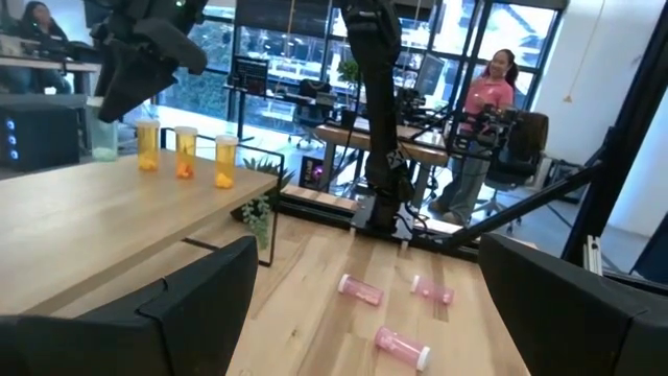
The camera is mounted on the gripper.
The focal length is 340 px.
depth from camera for the pale green bottle @ 105,138
Use meters. Use a full sentence.
=> The camera's distance to the pale green bottle @ 105,138 comes out to 0.35 m.
Guess how far the spot at 332,95 is from the lens. Use meters. Use a full sentence.
=> The spot at 332,95 lies at roughly 3.85 m from the camera.
The spot at 76,177 — depth in meters? Use a full sentence.
=> The camera sees the spot at 76,177 at a depth of 0.36 m.
I want the depth gap: how far behind the spot at 439,241 is the spot at 68,68 in meters? Use a full sentence.
=> Along the optical axis, the spot at 68,68 lies beyond the spot at 439,241 by 2.43 m.
What distance is the spot at 507,165 from the camera at in meters? Use a full sentence.
=> From the viewpoint of this photo, the spot at 507,165 is 3.06 m away.
Report the depth value at the spot at 639,209. Use meters. Use a full sentence.
=> Looking through the camera, the spot at 639,209 is about 3.42 m away.
Please tell me the depth of the spot at 555,63 as seen from the camera. Use meters. Use a full sentence.
=> Relative to the camera, the spot at 555,63 sits at a depth of 3.77 m.
The spot at 76,177 from the pale green bottle @ 105,138, distance in meters? Use a full sentence.
=> The Euclidean distance from the spot at 76,177 to the pale green bottle @ 105,138 measures 0.06 m.
